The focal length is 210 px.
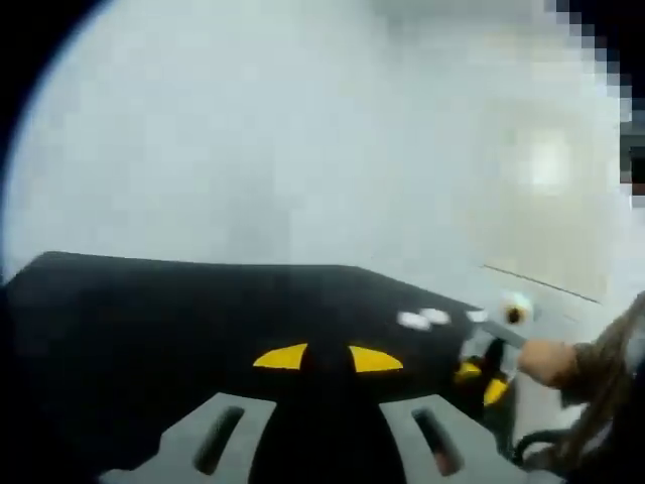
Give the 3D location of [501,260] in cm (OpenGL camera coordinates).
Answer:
(59.9, -4.4, -56.7)

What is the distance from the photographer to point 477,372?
0.174 metres

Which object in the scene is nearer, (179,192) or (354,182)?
(179,192)

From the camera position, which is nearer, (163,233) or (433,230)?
(163,233)

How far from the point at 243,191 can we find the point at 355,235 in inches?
20.32

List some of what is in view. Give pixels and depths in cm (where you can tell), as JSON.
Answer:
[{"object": "white wall", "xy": [302, 131], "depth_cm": 62.6}, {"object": "black table", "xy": [151, 323]}]

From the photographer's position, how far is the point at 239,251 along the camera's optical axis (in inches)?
23.22

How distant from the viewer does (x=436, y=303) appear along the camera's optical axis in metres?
0.594

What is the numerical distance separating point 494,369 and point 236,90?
0.807m

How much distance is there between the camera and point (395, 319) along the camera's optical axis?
419 mm

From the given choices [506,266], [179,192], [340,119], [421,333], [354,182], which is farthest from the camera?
[354,182]

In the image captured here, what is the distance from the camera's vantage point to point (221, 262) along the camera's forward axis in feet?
1.819

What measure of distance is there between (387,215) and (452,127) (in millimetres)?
503

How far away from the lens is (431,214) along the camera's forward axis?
772 millimetres

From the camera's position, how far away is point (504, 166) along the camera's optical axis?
0.546 meters

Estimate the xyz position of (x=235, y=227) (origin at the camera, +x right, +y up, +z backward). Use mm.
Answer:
(-268, 59, -565)

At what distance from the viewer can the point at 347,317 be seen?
39.0cm

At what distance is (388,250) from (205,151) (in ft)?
2.580
